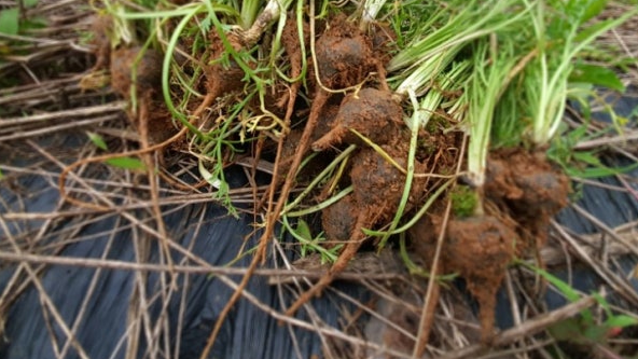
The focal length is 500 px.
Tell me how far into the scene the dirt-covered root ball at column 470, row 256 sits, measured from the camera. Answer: Approximately 30.2 centimeters.
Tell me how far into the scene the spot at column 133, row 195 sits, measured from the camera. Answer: Approximately 38.4 centimeters.
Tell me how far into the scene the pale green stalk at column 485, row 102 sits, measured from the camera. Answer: Approximately 33.9 centimeters.
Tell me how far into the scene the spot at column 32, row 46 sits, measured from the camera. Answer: Approximately 44.5 centimeters.
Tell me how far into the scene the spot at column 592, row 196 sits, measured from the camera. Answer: Approximately 39.1 centimeters.
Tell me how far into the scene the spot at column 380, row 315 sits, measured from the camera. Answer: Approximately 32.6 centimeters.
